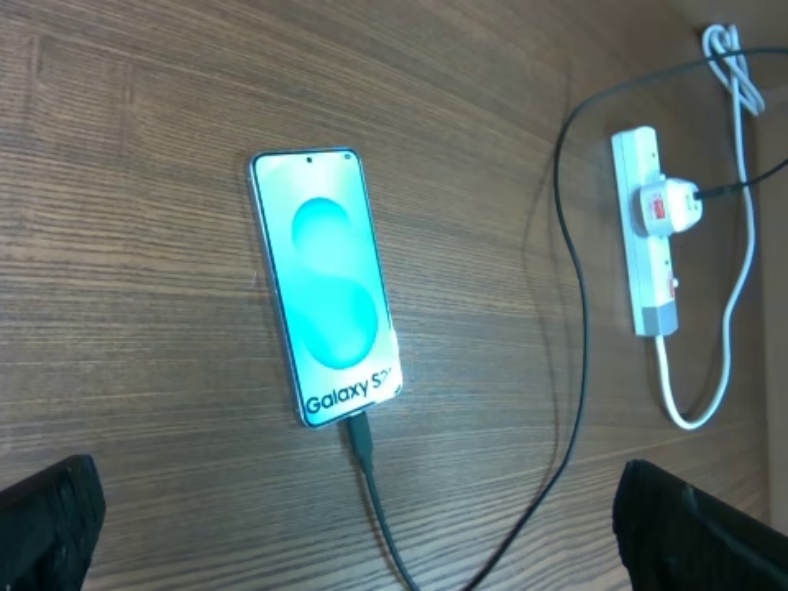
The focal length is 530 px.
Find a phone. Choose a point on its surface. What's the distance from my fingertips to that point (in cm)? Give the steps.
Where the fingertips would meet: at (362, 485), depth ≈ 9.5 cm
Phone: at (309, 181), depth ≈ 28.4 cm
Forward = object depth - fingertip depth = 28.4 - 9.5 = 18.9 cm
Right of the fingertips ≈ -3.0 cm
Down from the fingertips ≈ -9.5 cm
Total distance = √(forward² + right² + down²) = √(18.9² + (-3.0)² + (-9.5)²) = 21.4 cm
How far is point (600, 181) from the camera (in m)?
0.498
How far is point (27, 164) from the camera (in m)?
0.210
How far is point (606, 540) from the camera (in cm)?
47.8
